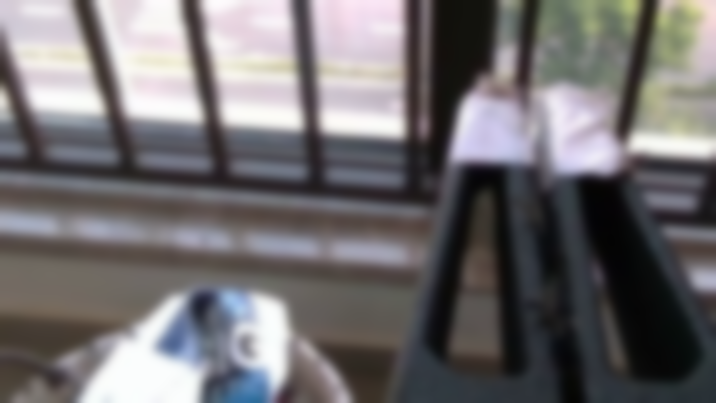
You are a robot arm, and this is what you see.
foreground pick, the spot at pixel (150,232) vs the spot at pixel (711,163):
spot at pixel (711,163)
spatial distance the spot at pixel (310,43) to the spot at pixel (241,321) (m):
0.330
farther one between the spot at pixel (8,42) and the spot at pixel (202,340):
spot at pixel (8,42)
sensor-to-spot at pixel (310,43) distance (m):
0.992
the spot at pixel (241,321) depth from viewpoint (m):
0.848
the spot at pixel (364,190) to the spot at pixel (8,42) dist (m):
0.469
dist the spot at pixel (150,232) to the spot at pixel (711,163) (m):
0.724
